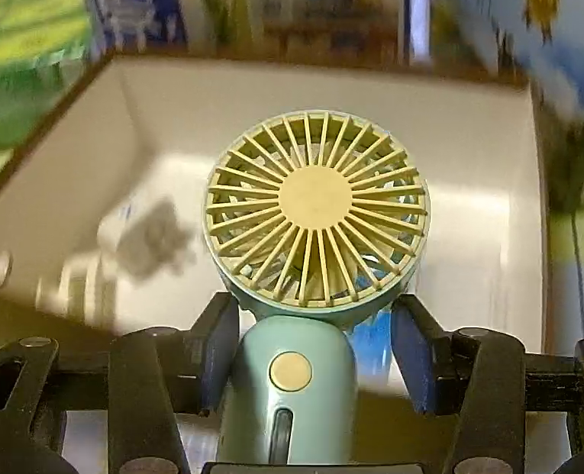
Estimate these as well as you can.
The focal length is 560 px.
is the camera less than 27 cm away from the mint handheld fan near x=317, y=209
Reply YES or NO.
YES

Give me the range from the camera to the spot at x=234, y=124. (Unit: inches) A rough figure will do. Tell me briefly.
The spot at x=234, y=124 is at a depth of 19 in.

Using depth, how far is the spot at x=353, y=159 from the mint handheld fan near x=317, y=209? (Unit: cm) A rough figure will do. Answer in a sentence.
The spot at x=353, y=159 and the mint handheld fan near x=317, y=209 sit about 2 cm from each other.

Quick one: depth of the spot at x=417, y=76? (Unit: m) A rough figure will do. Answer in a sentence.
Looking through the camera, the spot at x=417, y=76 is about 0.39 m away.

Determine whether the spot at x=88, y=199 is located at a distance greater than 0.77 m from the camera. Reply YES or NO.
NO

